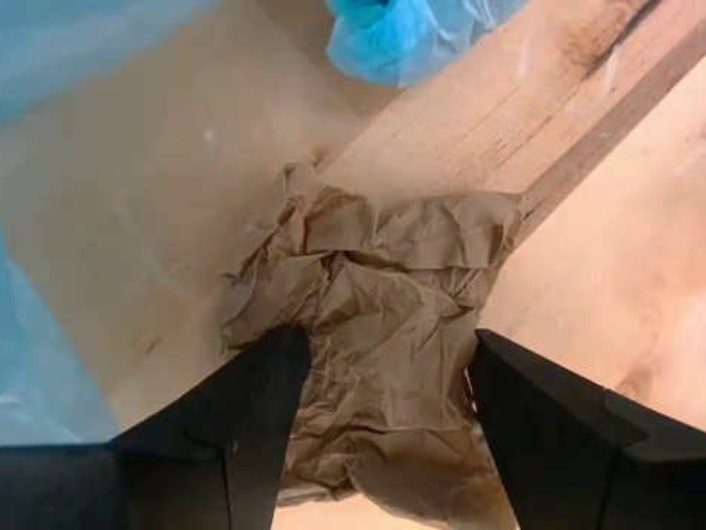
Does the gap between the lens and the brown wad at <378, 324> exceed 20 cm? Write 1 for yes and 0 for no.
0
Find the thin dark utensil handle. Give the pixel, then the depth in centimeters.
There isn't a thin dark utensil handle in this view.
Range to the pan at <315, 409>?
I don't see any pan in this image.
Find the depth of the spot at pixel <225, 323>.
9.3 cm
The spot at pixel <100, 308> — depth?
9.1 cm
